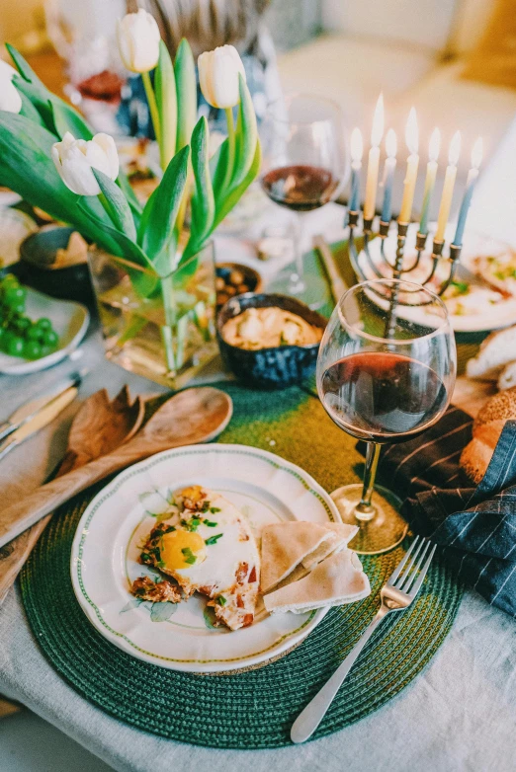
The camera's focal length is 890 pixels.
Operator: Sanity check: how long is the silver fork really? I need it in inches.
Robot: about 7.3 inches
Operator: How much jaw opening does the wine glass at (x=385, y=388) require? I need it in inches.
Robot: about 3.9 inches
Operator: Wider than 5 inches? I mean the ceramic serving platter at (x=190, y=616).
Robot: yes
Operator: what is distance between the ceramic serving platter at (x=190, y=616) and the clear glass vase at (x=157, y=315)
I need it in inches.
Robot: about 12.8 inches
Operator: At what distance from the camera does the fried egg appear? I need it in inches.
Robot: about 26.5 inches
